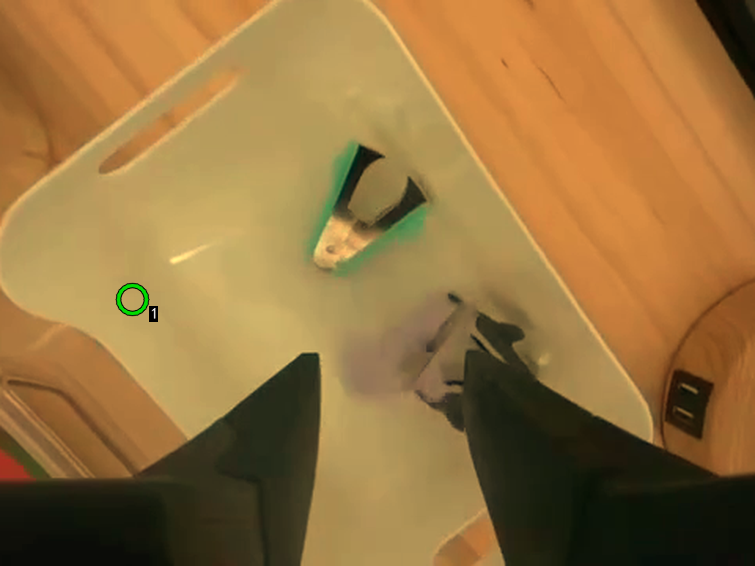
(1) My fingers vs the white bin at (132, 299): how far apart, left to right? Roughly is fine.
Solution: Left: 10 centimetres.
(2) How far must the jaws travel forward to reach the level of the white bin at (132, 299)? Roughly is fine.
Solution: 10 centimetres.
